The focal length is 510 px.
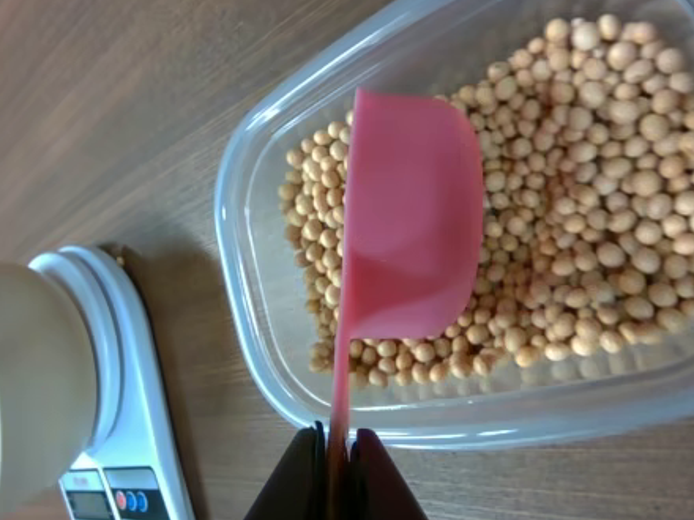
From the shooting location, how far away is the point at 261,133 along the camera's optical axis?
17.6cm

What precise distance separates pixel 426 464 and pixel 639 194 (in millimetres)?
143

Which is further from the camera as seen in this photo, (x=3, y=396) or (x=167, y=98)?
(x=167, y=98)

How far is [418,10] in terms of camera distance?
0.14 metres

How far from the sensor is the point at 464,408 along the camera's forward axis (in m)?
0.14

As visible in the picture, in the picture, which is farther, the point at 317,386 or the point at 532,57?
the point at 317,386

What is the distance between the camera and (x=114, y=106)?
36.0 cm

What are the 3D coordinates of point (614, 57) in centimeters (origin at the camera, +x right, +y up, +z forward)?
(7.1, 5.4, 13.6)

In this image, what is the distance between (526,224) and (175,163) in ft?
0.77

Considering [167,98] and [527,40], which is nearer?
[527,40]

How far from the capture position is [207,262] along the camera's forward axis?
1.003ft

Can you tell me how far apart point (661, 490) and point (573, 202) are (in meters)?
0.10

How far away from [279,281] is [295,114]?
2.41 inches

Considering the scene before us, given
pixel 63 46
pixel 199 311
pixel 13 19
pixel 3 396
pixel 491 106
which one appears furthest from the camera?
pixel 13 19

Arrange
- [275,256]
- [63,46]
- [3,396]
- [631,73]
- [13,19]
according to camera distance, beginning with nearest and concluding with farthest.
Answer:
[631,73] < [275,256] < [3,396] < [63,46] < [13,19]

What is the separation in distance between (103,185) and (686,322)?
0.37 m

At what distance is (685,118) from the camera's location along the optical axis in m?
0.13

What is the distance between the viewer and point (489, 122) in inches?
6.47

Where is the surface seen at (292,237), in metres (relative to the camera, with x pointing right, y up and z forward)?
(-0.021, 0.009, 0.198)

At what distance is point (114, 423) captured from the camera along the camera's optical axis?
0.33 m

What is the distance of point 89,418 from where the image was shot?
1.008 ft

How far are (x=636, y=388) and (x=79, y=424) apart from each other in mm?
300

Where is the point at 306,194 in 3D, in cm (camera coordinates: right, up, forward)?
(-1.5, 2.5, 19.5)
